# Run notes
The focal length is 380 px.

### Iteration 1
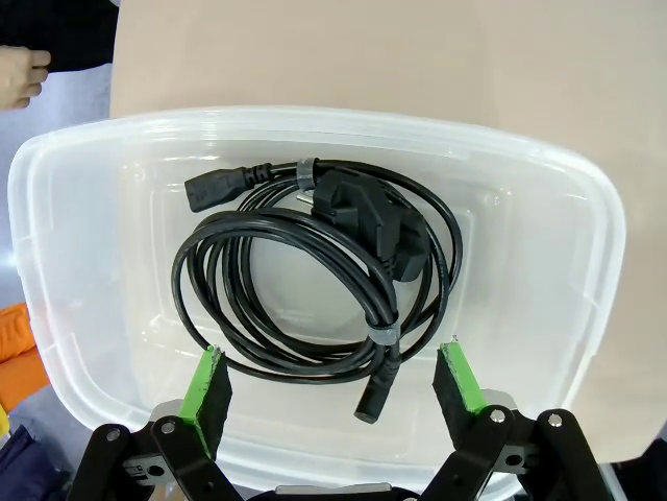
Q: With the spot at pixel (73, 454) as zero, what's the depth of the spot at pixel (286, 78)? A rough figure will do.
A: -1589mm
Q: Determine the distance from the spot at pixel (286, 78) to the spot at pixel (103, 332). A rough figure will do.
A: 237mm

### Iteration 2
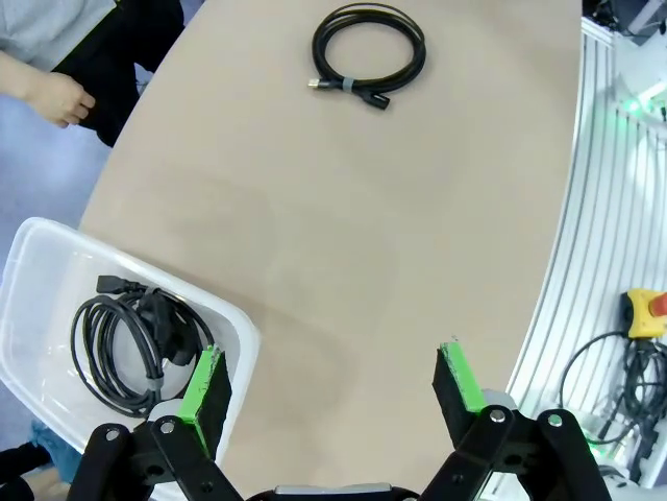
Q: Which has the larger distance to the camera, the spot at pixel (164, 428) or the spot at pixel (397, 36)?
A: the spot at pixel (397, 36)
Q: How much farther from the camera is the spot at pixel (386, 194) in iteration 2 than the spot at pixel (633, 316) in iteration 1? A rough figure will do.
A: 175mm
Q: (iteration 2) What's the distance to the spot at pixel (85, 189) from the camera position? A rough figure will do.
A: 1479mm
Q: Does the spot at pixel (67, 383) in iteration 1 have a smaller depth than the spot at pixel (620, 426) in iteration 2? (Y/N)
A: Y
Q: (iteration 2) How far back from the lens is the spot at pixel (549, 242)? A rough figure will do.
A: 406mm
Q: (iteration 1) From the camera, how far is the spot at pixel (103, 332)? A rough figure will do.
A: 260mm
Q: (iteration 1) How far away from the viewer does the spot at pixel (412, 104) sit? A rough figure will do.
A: 231mm
